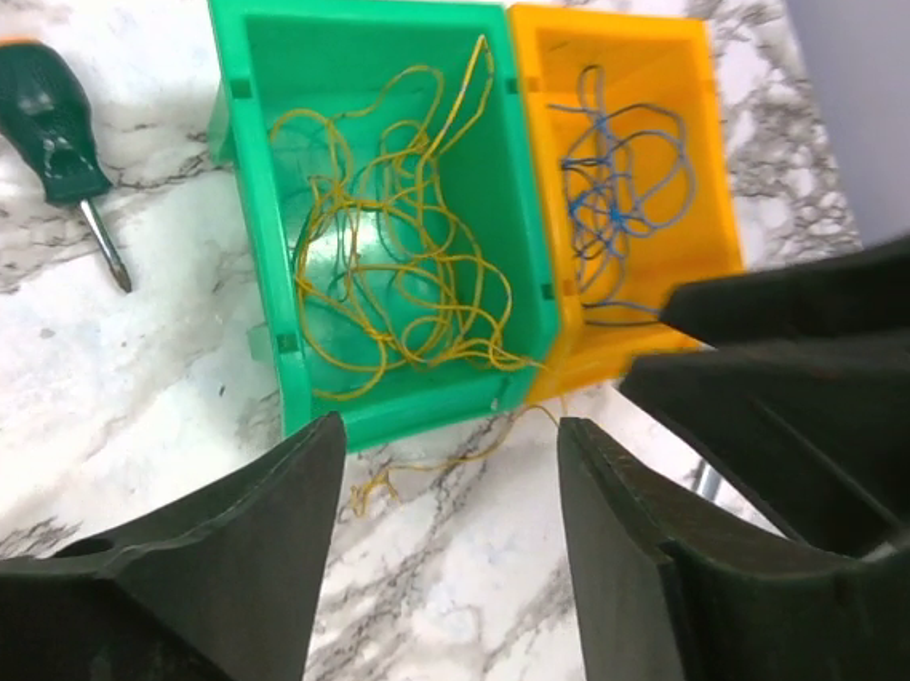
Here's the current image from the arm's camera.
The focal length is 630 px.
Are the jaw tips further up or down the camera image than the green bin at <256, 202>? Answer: down
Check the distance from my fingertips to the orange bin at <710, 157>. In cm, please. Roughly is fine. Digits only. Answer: 25
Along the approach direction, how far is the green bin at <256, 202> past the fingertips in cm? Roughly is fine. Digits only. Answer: 10
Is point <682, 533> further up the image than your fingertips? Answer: no
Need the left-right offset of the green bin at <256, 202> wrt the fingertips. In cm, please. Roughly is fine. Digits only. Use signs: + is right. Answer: -7
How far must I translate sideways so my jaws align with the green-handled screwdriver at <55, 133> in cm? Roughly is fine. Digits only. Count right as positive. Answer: -15
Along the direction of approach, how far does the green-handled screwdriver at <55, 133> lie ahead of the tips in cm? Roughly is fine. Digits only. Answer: 13
